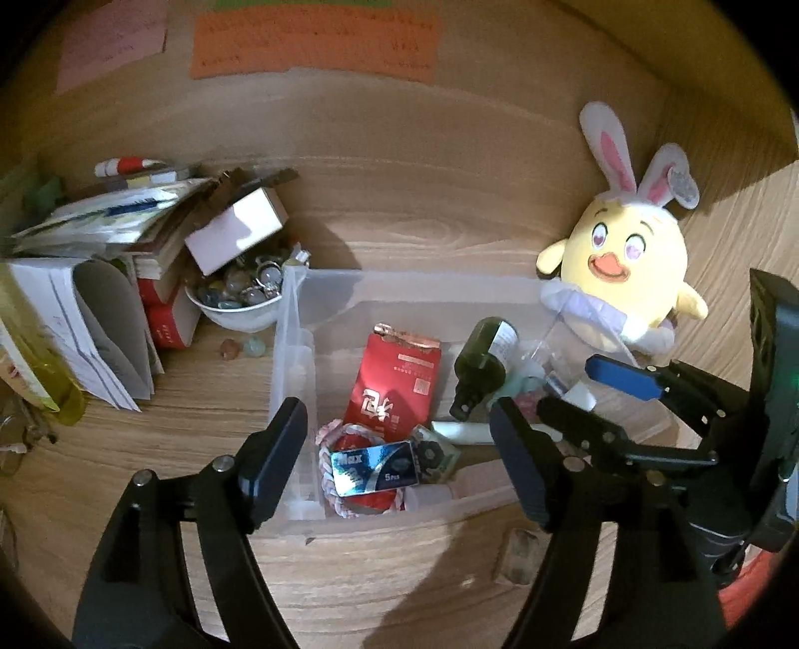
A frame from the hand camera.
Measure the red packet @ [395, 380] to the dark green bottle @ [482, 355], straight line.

approximately 6.6 cm

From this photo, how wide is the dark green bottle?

approximately 4.1 cm

